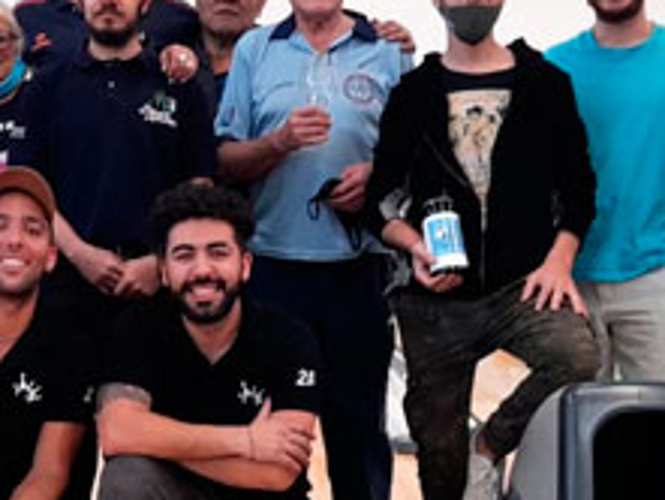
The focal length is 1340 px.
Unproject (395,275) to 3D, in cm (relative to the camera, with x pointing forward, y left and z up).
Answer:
(296, -13, -6)

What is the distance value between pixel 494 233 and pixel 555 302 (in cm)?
19

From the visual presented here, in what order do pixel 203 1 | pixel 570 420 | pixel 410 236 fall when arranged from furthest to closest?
pixel 203 1
pixel 410 236
pixel 570 420

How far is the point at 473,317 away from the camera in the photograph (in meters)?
2.86

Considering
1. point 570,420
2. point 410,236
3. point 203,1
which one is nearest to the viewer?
point 570,420

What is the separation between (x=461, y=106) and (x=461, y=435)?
27.4 inches

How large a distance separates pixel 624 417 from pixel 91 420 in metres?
1.01

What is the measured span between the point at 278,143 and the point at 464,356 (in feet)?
2.00

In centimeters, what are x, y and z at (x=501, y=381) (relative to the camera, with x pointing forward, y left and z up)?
(728, -87, -69)

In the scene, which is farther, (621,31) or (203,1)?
(203,1)

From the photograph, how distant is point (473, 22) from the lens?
2.87 metres

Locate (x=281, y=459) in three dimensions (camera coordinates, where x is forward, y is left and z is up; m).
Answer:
(2.57, 0.10, -0.40)

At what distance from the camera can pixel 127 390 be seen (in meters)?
2.57

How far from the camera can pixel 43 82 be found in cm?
289

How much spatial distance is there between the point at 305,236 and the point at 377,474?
0.60 m

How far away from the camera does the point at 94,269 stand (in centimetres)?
279

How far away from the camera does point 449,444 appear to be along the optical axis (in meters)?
2.93

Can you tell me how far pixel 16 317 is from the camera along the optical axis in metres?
2.60

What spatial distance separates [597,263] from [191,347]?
0.89m

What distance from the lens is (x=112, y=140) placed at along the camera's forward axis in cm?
284

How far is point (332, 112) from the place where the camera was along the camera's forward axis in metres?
3.08

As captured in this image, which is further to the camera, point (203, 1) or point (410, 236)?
point (203, 1)
